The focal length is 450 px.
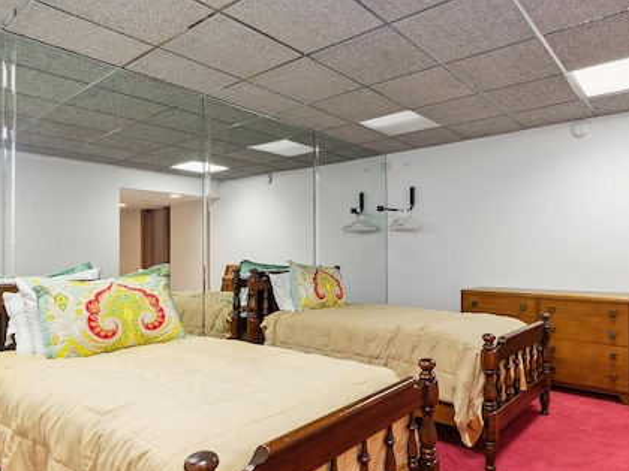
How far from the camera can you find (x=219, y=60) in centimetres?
298

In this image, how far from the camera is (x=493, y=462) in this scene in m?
2.22

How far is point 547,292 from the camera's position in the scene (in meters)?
3.70

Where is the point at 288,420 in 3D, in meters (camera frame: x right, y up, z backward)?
(-0.07, -0.57, -1.35)

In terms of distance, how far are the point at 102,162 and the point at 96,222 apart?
50 centimetres

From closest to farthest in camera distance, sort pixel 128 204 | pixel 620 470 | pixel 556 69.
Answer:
1. pixel 620 470
2. pixel 556 69
3. pixel 128 204

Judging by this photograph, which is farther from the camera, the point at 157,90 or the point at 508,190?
the point at 508,190

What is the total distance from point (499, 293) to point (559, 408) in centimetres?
109

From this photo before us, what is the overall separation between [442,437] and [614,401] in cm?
160

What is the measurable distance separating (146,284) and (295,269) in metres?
1.55

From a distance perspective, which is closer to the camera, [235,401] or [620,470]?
[235,401]

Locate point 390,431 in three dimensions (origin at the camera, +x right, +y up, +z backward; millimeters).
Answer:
(284, -730, -1594)

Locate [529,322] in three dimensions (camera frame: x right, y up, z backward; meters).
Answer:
(1.87, -0.76, -3.62)

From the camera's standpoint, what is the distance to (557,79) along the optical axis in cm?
299

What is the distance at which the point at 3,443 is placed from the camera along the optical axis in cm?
172

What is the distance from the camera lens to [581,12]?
2156 millimetres

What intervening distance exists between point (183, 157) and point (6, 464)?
2568 millimetres

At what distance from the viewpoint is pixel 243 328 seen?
3791 mm

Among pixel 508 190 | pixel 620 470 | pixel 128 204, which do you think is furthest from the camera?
pixel 508 190

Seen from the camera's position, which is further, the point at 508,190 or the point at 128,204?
the point at 508,190

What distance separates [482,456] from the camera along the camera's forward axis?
2387 mm

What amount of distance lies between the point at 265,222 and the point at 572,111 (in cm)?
289

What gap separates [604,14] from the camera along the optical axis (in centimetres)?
215
